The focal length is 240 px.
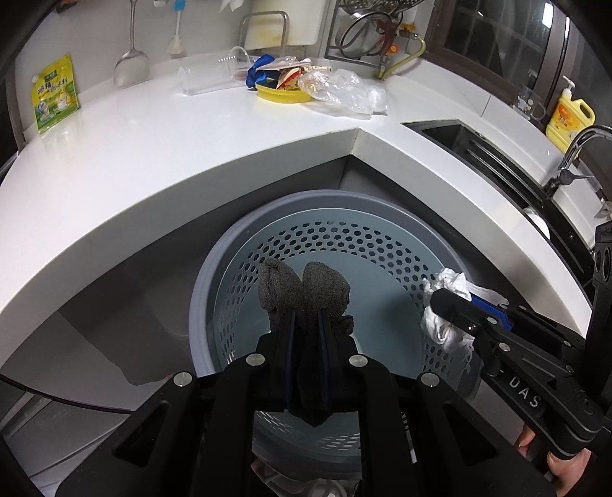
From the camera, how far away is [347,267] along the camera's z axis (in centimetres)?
32.2

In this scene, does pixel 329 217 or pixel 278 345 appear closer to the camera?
pixel 278 345

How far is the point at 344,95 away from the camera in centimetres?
21.9

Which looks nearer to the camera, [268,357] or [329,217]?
[268,357]

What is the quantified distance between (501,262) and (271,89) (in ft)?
1.05

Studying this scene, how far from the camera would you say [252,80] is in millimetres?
250

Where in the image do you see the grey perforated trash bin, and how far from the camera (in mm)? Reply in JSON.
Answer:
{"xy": [214, 275], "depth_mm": 171}

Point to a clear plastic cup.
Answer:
(214, 75)

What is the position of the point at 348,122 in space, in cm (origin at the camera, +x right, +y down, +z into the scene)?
(4.7, -14.9, 22.7)

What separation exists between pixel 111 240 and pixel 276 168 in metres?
0.14

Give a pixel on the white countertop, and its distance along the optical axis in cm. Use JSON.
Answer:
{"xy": [190, 145], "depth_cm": 15.4}

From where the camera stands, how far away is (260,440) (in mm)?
107

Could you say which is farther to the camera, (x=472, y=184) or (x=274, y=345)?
(x=472, y=184)

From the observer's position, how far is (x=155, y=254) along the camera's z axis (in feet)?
0.50

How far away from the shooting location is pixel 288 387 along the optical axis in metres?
0.07

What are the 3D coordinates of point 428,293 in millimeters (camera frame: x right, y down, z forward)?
(89, 27, 153)

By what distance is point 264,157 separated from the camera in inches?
6.56

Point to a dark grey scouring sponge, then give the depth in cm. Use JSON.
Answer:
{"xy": [306, 288], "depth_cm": 14.2}

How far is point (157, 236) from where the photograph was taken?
13.9cm

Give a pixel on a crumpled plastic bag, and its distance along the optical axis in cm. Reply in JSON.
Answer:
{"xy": [340, 90], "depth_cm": 21.8}

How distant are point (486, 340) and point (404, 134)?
25.0cm
